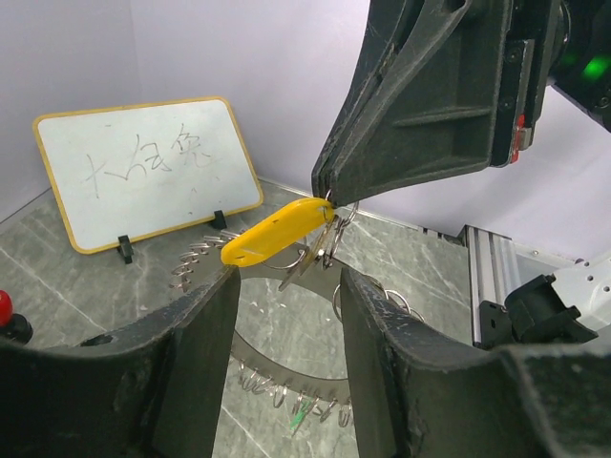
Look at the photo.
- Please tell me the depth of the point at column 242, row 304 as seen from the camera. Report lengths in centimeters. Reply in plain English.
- The depth is 52.7 cm.
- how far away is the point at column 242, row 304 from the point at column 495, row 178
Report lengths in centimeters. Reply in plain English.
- Approximately 49.6 cm.
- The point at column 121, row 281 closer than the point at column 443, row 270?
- yes
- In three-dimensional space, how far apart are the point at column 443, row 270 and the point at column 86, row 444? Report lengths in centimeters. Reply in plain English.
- Approximately 64.5 cm.
